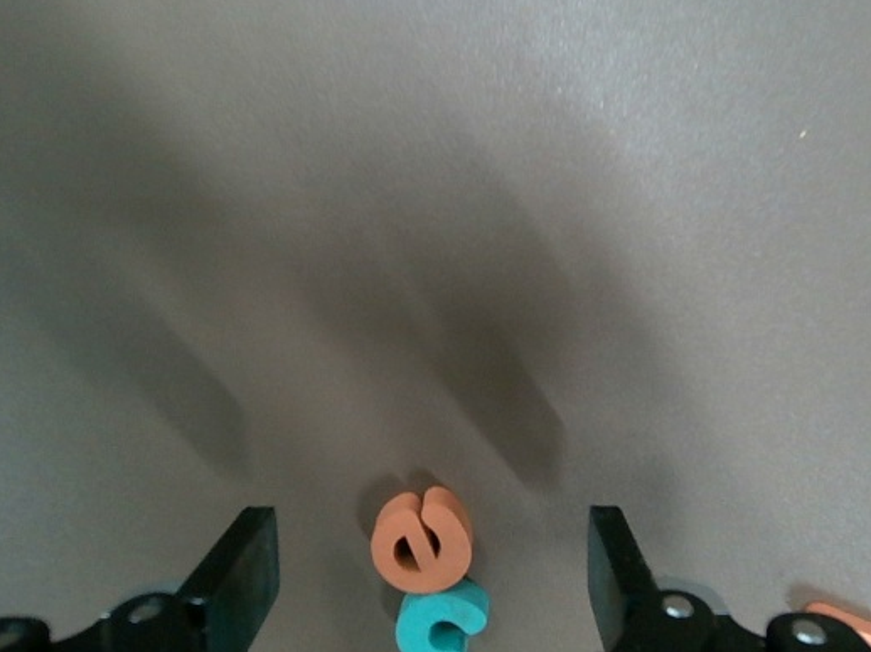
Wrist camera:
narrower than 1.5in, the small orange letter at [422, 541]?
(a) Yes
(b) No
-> (a)
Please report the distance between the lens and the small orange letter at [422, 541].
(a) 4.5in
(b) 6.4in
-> (b)
